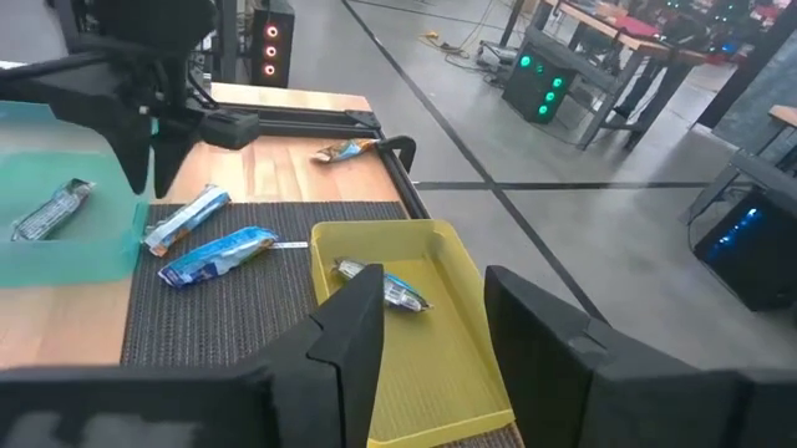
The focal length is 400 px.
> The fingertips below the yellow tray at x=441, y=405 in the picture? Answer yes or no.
No
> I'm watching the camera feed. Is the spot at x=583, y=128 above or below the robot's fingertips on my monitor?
Above
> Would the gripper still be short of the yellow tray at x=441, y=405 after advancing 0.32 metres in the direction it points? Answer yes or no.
No
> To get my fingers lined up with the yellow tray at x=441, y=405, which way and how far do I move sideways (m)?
0.033 metres right
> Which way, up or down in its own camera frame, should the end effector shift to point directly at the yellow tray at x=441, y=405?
Down
